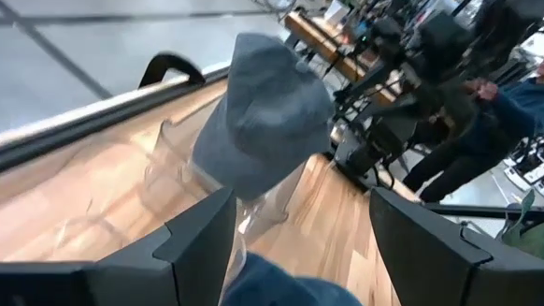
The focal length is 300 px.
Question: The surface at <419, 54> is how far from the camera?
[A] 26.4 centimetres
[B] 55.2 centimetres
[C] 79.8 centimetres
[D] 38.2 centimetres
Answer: D

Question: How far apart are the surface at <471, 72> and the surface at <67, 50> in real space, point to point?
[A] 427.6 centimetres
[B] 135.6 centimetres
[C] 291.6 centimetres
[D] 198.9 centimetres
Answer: D

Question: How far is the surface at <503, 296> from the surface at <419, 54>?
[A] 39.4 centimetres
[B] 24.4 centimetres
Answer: A

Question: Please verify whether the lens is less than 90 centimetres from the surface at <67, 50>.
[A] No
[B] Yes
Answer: A

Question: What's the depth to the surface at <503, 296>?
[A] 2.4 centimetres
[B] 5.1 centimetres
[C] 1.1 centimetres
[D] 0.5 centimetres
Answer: B

